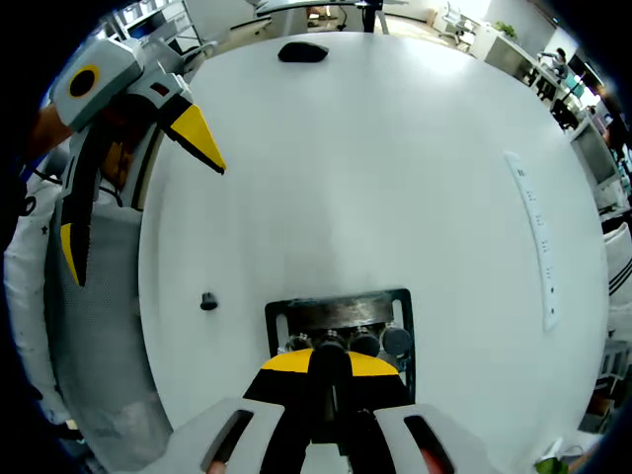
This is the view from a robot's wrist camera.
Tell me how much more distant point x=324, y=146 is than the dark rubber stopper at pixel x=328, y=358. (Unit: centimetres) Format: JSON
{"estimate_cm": 12}
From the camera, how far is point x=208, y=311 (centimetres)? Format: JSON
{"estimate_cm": 19}
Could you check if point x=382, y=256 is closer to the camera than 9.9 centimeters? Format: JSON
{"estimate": false}
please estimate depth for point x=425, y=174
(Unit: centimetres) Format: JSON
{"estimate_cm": 21}
